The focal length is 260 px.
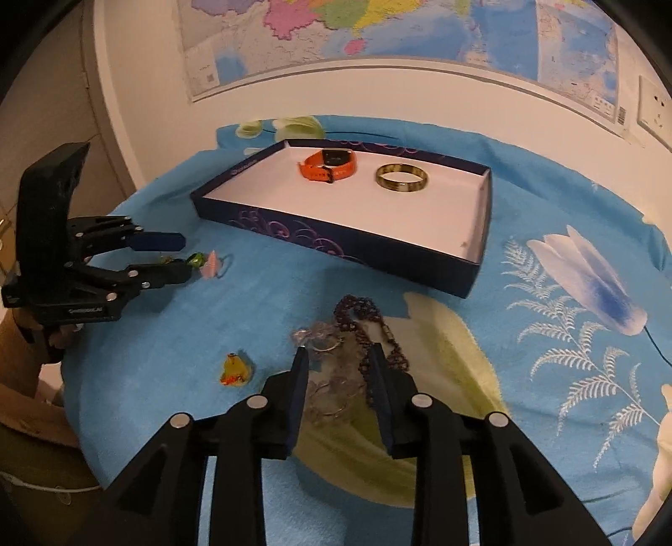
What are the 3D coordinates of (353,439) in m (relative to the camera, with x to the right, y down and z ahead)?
(0.008, 0.072, 0.110)

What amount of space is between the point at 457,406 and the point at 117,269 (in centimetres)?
35.1

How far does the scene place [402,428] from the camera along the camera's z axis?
0.068 meters

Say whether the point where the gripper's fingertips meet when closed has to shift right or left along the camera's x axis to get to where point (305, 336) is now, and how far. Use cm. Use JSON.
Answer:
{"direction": "left", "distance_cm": 2.0}

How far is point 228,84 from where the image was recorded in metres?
0.409

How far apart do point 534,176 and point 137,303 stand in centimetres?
49.6

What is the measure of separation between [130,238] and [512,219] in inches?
14.17

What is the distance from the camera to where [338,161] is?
30.3cm

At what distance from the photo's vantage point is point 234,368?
5.20 inches

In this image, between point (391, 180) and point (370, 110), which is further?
point (370, 110)

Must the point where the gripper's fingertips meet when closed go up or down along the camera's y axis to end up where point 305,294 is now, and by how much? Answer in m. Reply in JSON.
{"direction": "up", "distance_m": 0.034}

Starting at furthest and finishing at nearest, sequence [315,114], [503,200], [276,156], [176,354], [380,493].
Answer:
[315,114] > [276,156] > [503,200] > [176,354] > [380,493]

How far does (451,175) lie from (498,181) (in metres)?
0.072

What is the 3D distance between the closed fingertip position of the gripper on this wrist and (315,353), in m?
0.021

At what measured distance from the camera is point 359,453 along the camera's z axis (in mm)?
105

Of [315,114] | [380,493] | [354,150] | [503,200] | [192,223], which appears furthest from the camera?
[315,114]

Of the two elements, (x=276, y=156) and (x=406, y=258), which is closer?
(x=406, y=258)

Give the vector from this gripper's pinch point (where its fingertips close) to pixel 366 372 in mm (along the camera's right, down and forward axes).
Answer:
(14, 7, 3)

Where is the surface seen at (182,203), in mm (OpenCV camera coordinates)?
(-220, -123, 301)

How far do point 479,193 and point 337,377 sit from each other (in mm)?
253

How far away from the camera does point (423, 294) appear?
0.536 ft

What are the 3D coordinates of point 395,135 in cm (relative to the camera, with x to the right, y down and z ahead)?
(8.8, -23.6, 33.4)

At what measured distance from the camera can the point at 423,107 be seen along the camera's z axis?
0.300 metres

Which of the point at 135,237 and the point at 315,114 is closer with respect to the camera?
the point at 135,237

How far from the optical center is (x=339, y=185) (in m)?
0.272

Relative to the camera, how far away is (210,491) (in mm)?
91
